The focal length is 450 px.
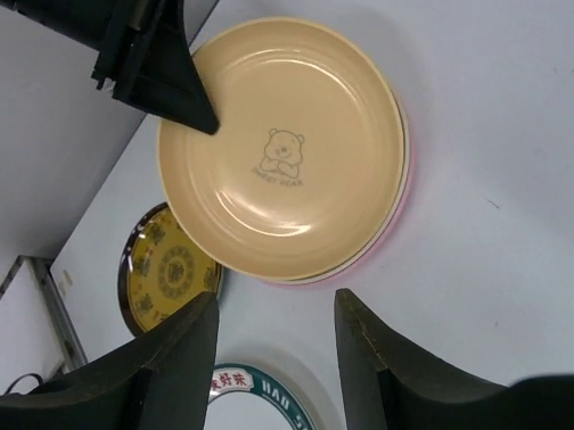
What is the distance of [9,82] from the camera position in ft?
1.745

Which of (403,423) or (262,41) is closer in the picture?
(403,423)

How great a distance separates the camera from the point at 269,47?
13.85 inches

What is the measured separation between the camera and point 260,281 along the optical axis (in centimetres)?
40.8

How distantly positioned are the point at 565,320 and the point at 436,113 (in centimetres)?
17.0

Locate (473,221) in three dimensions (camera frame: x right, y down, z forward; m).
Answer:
(0.130, 0.005, 0.311)

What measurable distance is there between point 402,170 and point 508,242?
85 millimetres

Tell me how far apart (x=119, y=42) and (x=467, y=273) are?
28.0 centimetres

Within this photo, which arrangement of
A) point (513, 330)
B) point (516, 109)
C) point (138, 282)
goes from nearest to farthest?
1. point (513, 330)
2. point (516, 109)
3. point (138, 282)

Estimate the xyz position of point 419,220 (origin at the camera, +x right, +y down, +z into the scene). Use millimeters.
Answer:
(98, 4, 333)

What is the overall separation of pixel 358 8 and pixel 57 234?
1.808ft

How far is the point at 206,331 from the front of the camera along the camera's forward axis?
129 mm

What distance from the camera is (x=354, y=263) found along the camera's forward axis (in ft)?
1.083

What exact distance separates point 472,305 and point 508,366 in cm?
4.4

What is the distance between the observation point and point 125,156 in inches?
22.61

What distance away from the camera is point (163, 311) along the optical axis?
459 mm

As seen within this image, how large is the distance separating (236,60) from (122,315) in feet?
0.945

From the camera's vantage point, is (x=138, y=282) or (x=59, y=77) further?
(x=59, y=77)

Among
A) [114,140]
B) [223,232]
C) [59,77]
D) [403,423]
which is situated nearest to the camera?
[403,423]

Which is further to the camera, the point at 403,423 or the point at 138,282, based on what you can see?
the point at 138,282

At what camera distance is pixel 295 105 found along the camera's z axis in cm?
36.4

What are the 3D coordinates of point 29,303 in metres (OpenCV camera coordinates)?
(-0.365, 0.125, 0.630)

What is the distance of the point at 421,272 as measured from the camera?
324 mm
